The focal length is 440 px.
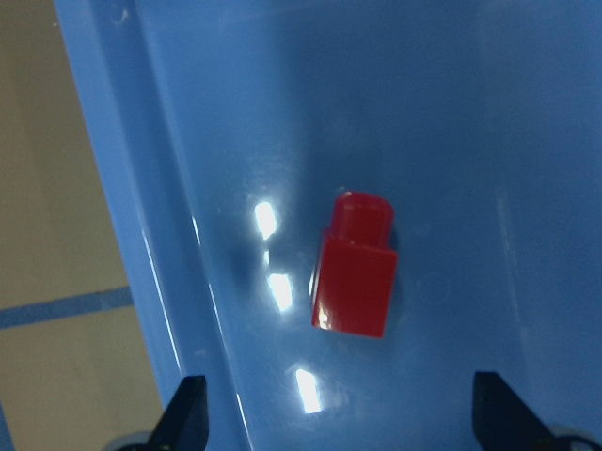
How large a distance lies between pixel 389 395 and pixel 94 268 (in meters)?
0.16

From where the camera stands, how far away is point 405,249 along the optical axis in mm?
210

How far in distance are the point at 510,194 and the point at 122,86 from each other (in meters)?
0.18

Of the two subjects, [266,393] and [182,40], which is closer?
[182,40]

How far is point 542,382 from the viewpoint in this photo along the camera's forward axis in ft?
0.72

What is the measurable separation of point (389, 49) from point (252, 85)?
2.52 inches

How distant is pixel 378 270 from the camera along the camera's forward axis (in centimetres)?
17.8

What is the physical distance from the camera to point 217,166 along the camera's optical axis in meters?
0.20

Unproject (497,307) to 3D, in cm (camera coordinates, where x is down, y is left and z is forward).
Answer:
(3.9, -9.5, 21.3)

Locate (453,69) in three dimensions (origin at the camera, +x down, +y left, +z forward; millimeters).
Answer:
(-71, -68, 198)

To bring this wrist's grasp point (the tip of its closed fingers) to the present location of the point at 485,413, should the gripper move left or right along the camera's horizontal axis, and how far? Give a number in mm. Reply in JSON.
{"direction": "right", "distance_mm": 44}

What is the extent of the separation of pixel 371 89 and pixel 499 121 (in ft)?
0.20

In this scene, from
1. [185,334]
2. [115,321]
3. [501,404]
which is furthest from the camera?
[115,321]

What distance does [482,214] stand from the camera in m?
0.21

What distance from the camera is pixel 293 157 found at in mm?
203

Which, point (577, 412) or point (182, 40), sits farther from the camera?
point (577, 412)

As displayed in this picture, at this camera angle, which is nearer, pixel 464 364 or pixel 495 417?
pixel 495 417

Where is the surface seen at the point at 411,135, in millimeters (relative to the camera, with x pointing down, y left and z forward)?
(-42, -50, 202)

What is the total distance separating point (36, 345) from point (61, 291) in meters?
0.03

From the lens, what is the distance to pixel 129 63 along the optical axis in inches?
7.20

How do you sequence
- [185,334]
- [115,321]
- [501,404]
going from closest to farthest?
[501,404] < [185,334] < [115,321]

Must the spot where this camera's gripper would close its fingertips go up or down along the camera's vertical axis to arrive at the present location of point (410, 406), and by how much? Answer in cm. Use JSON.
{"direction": "down", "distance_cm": 3.4}

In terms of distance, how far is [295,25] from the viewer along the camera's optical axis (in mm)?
195

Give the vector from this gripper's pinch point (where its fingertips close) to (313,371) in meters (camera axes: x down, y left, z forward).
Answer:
(0.015, 0.007, 0.058)

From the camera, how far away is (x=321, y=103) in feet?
0.66

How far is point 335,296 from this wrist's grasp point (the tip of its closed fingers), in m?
0.04

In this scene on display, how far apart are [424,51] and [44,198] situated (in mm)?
189
